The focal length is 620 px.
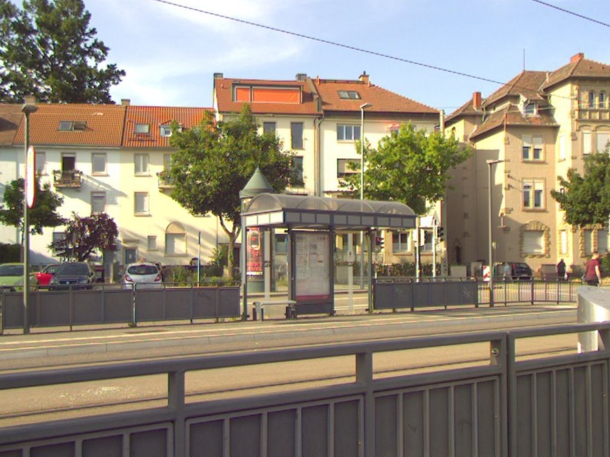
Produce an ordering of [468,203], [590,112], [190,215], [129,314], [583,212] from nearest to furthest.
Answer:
1. [129,314]
2. [583,212]
3. [190,215]
4. [590,112]
5. [468,203]

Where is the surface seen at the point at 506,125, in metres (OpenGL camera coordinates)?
(16.57, 8.24, -53.78)

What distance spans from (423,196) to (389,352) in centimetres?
4063

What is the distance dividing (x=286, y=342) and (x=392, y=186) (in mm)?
31439

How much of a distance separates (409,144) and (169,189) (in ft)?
50.7

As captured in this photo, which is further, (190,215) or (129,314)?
(190,215)

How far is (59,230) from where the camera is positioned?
151 feet

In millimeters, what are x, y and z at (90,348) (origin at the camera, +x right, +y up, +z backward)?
(-3628, -1950, -10081)

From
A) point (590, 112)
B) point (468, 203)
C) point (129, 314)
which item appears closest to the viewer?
point (129, 314)

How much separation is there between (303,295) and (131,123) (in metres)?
36.8

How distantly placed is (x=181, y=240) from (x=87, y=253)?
7.32m

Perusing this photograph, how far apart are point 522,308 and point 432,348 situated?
7674 millimetres

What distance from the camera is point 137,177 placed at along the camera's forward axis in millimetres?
47275

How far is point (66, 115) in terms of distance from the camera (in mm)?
48578

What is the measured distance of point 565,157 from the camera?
173 feet

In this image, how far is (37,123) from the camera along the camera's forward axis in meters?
47.2

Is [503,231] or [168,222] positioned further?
[503,231]

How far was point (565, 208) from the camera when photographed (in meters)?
45.4

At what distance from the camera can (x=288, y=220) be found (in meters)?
16.1

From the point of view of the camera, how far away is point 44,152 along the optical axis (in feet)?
150

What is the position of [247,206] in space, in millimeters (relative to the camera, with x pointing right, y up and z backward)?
(-1429, 523, -15027)

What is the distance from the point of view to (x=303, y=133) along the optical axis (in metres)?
50.0

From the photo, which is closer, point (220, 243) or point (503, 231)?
point (220, 243)
